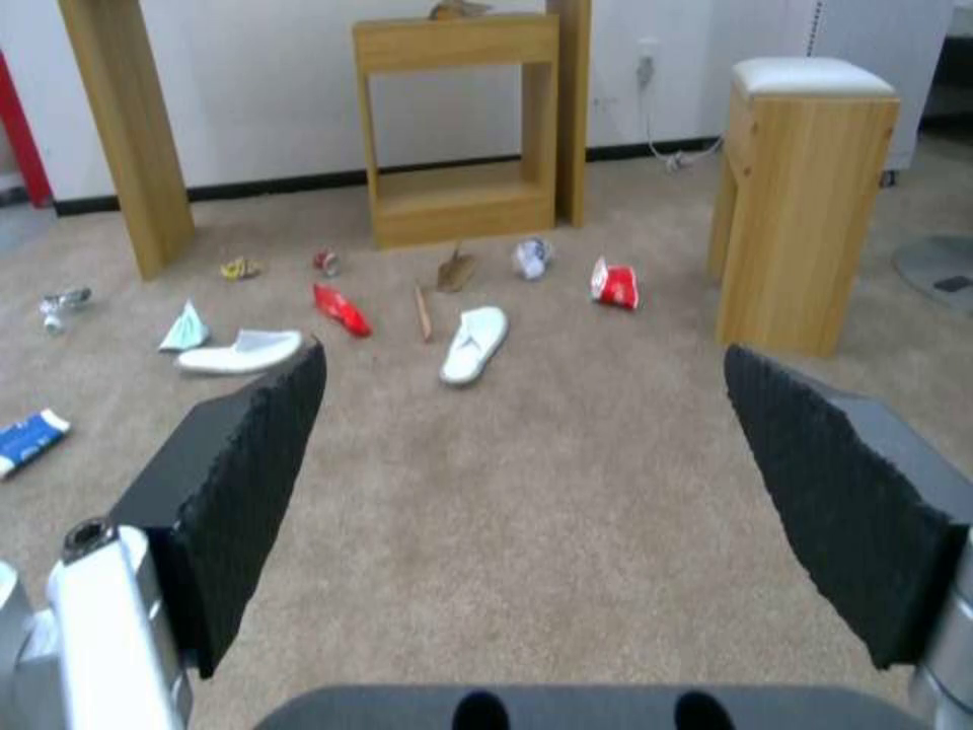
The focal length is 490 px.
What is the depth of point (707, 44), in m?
2.106
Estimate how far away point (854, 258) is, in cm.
93.4
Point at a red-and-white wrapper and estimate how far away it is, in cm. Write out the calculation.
Location: (613, 282)
Edges: (592, 277), (638, 290)
Apparent span = √((638 - 592)² + (290 - 277)²) = 48 px
Actual span ≈ 11.6 cm
Distance from the camera = focal length × actual span / apparent span = 490 × 11.6 / 48 = 118.4 cm
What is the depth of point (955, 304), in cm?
115.0
